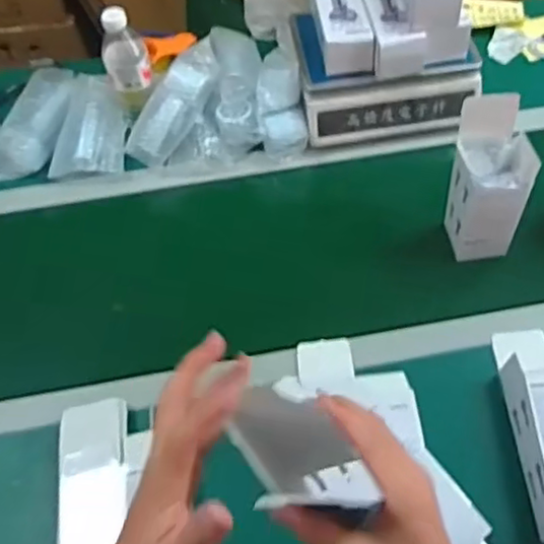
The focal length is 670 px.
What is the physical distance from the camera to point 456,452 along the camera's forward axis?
80.1cm

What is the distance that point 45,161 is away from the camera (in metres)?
1.077

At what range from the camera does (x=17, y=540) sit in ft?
2.716

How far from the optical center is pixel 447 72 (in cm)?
98.9

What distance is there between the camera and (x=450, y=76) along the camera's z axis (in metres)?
0.995

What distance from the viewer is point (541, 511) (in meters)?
0.733

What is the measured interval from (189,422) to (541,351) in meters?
0.561

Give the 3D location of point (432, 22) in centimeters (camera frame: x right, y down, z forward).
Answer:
(23.4, -36.1, 91.5)

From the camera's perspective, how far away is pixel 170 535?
41.9 centimetres

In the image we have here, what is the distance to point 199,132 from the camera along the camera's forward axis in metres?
1.052

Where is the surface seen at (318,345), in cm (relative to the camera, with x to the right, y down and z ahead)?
(6.3, 9.0, 88.9)

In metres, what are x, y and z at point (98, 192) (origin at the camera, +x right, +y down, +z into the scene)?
(-0.272, -0.134, 1.084)

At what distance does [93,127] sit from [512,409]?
28.73 inches

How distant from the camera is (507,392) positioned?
2.679ft

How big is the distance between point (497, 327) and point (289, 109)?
442mm
